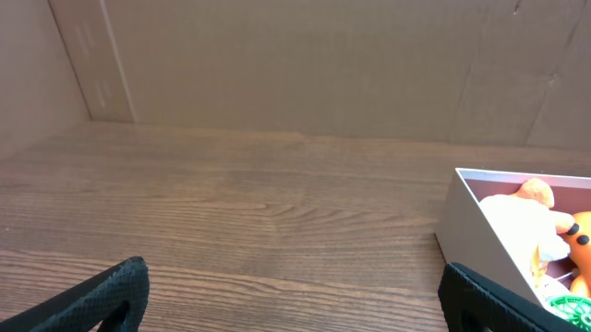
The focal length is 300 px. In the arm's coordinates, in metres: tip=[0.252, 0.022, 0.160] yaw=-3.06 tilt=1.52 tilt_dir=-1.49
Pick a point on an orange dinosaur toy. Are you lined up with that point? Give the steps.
Orange dinosaur toy: pixel (577, 235)
Spot straight below the gripper: below the picture
Error right in the picture ≈ 0.283 m
Error up in the picture ≈ 0.158 m
Picture right, in the arm's axes = (cos(yaw), sin(yaw)) = (cos(-3.06), sin(-3.06)) = (-0.997, -0.082)
Picture up, in the arm's axes = (-sin(yaw), cos(yaw)) = (0.082, -0.997)
Move = error right × picture right + error up × picture up = 0.283 × (-0.997, -0.082) + 0.158 × (0.082, -0.997) = (-0.269, -0.181) m
Goal = tip + move = (0.252, 0.022) + (-0.269, -0.181) = (-0.017, -0.159) m
Distance to move = √((-0.269)² + (-0.181)²) = 0.324 m
Lined up (within 0.02 m)? 0.324 ≥ 0.02, so no
